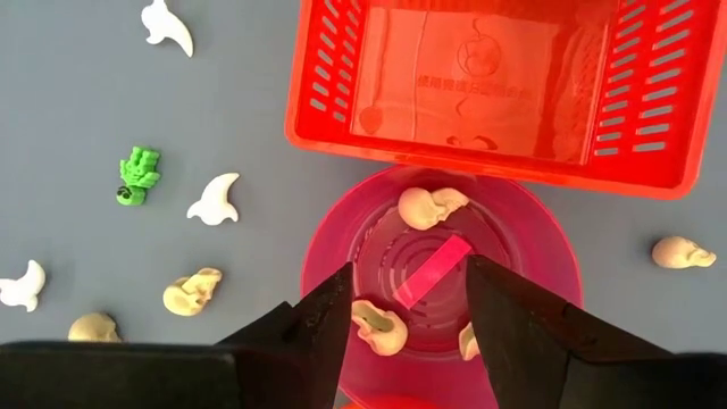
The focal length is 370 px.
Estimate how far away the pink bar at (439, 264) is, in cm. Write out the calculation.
Actual span ≈ 4.9 cm
Opposite edges: (399, 302), (465, 240)
Apparent span = √((465 − 399)² + (302 − 240)²) = 91 px
Depth = focal length × actual span ÷ apparent span = 370 × 4.9 ÷ 91 = 19.9 cm
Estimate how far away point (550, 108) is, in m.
0.185
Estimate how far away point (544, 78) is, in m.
0.185
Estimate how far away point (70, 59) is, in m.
0.220
